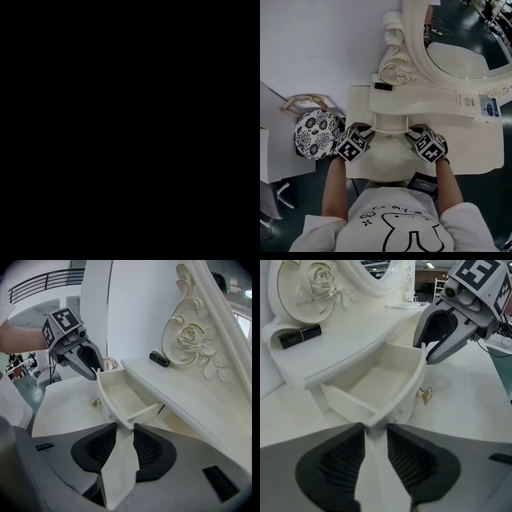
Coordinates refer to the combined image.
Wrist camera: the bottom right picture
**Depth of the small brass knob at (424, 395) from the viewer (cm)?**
21.2

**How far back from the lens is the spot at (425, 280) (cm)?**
493.9

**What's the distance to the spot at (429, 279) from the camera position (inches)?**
191.3

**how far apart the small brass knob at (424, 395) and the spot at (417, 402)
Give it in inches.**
0.7

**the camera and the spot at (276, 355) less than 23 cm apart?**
yes

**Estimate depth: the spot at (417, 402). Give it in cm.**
20.9

